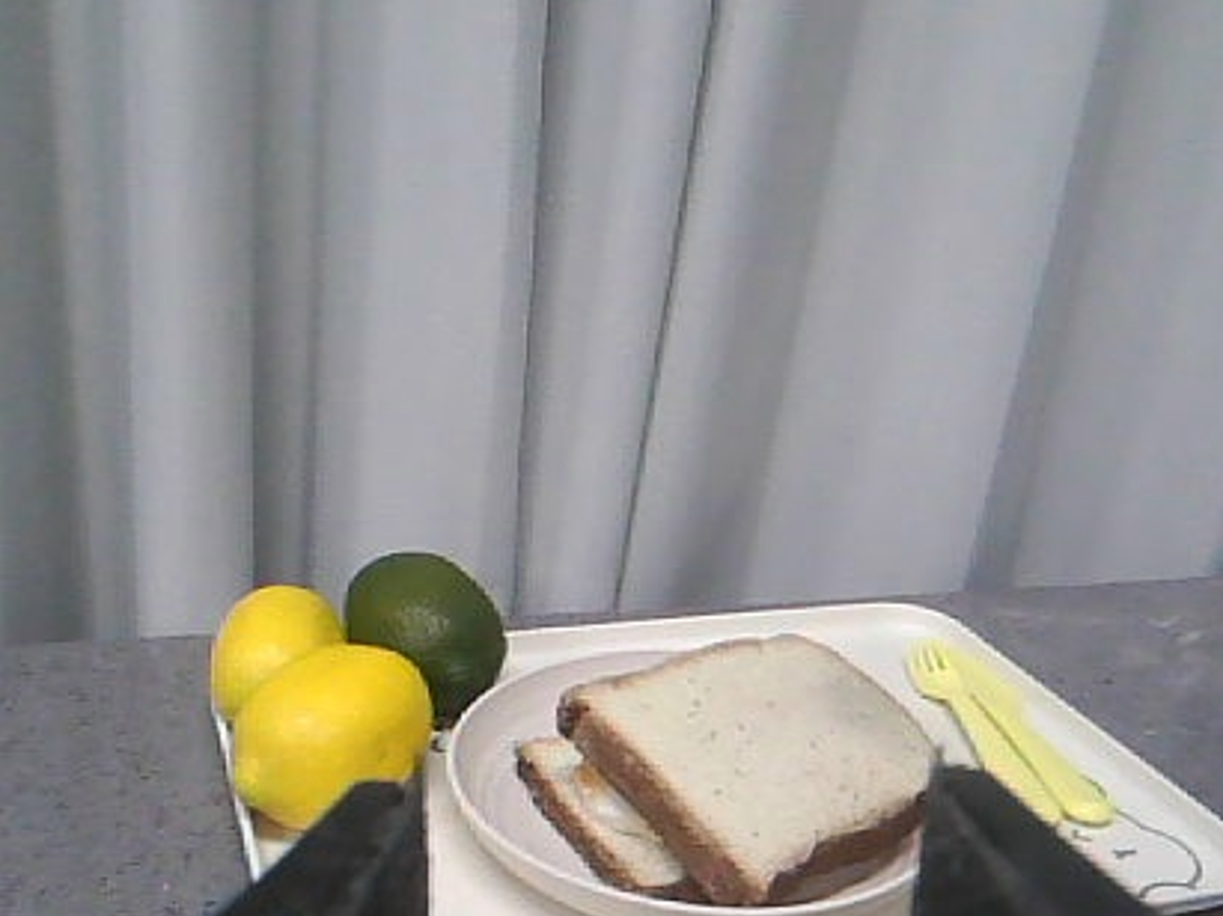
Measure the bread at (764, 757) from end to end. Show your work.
Real size ≈ 10.5 cm
Edge pixels: (675, 657), (856, 859)
Size in the image = sqrt((856 - 675)^2 + (859 - 657)^2) = 271 px
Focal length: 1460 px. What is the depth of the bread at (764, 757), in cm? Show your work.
Depth = focal length * real size / size in the image = 1460 * 10.5 / 271 = 56.6 cm
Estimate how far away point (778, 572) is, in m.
0.848
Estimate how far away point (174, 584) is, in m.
0.693
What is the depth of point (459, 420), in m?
0.696
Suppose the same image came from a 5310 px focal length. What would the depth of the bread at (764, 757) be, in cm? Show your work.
Depth = focal length * real size / size in the image = 5310 * 10.5 / 271 = 205.7 cm
